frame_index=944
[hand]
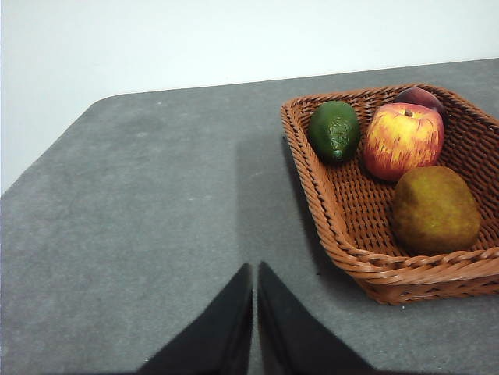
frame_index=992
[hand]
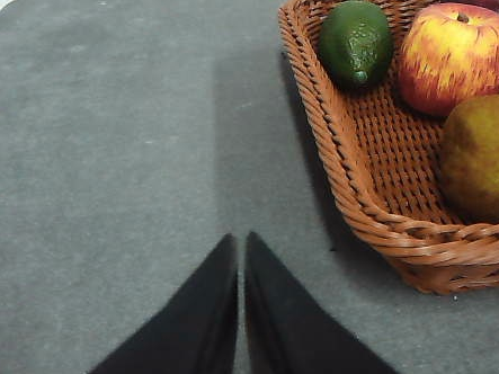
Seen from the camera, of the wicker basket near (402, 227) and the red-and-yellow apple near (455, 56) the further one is the red-and-yellow apple.
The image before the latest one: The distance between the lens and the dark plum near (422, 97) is 15 inches.
